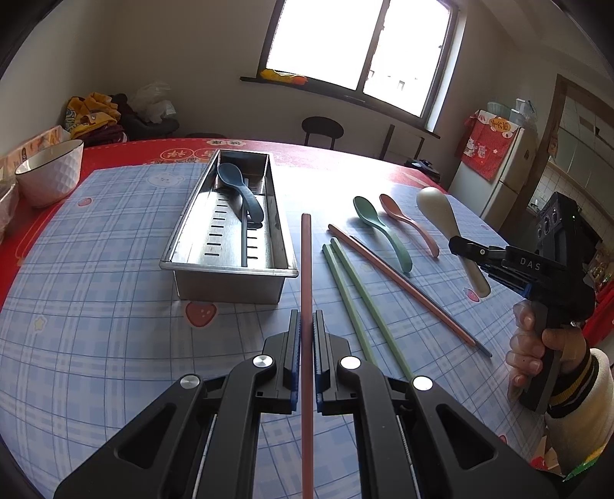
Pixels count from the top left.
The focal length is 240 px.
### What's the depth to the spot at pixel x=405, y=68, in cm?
Around 123.5 cm.

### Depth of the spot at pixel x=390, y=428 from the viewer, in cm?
Around 4.5 cm.

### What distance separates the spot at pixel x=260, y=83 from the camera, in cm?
Around 99.2 cm.

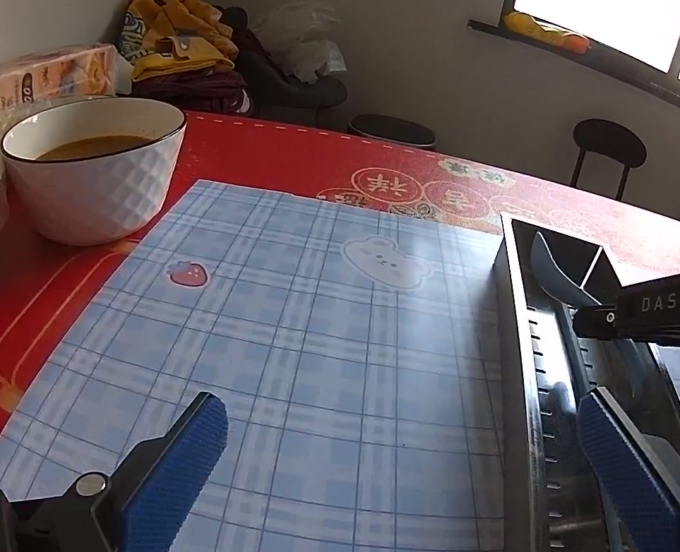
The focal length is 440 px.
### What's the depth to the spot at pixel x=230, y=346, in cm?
Around 22.1 cm.

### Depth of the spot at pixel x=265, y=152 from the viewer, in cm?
Around 45.0 cm.

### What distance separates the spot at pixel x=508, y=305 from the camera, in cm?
Around 24.6 cm.

